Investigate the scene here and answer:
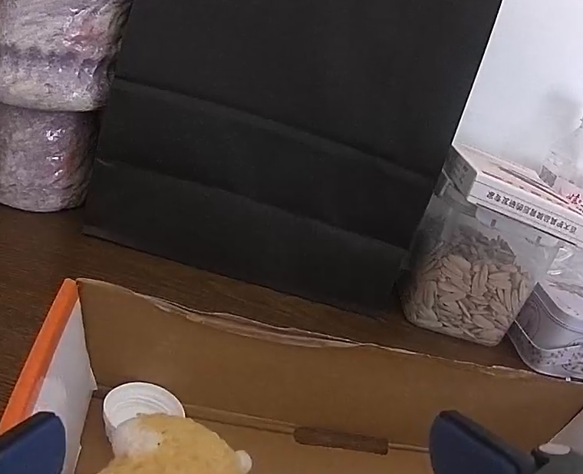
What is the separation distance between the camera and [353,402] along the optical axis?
0.994 ft

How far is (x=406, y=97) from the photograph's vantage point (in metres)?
0.40

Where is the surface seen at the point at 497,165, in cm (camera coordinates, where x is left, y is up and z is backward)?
(-16.1, 5.7, -42.7)

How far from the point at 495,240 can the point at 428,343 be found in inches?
3.88

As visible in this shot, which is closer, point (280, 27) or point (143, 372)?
point (143, 372)

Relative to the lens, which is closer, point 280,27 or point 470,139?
point 280,27

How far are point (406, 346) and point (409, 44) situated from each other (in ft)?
0.75

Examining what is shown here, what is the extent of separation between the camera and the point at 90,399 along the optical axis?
0.27 metres

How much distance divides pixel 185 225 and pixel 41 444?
33.4cm

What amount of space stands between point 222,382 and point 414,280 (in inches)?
9.02

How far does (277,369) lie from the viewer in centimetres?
28.8

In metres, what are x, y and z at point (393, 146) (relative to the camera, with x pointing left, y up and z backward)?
(-0.075, 0.066, -0.411)

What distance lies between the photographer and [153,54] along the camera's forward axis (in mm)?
392

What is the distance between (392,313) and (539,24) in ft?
0.99

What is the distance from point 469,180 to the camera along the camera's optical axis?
14.69 inches

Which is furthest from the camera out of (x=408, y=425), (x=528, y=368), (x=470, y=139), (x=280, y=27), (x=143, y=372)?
(x=470, y=139)

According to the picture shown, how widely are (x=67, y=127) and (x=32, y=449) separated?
0.37m

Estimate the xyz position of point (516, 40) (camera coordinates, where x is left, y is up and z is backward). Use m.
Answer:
(-0.210, 0.183, -0.482)

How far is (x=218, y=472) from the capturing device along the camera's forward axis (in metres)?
0.21

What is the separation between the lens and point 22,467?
0.10 metres

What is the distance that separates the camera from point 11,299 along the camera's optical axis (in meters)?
0.34

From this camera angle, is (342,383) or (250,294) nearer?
(342,383)

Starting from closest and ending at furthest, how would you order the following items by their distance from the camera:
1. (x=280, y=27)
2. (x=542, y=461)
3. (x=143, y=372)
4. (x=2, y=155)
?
1. (x=542, y=461)
2. (x=143, y=372)
3. (x=280, y=27)
4. (x=2, y=155)
